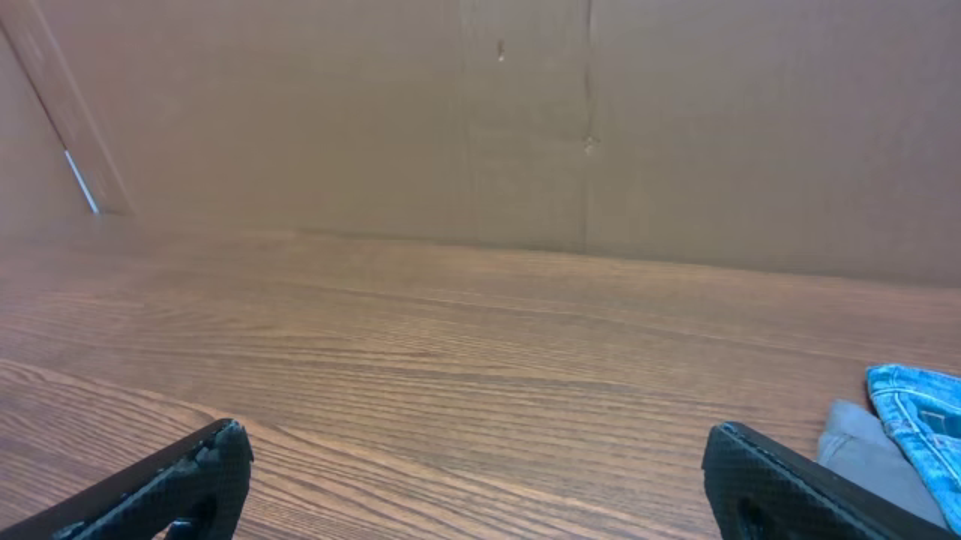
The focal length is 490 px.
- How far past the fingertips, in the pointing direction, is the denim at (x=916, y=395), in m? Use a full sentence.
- In the pointing direction, the distance still to close between the jaws and the denim at (x=916, y=395) is 0.196 meters.
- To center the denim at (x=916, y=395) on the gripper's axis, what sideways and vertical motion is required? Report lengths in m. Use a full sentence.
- The sideways and vertical offset from the gripper's axis to the denim at (x=916, y=395) is 0.301 meters right and 0.146 meters down.
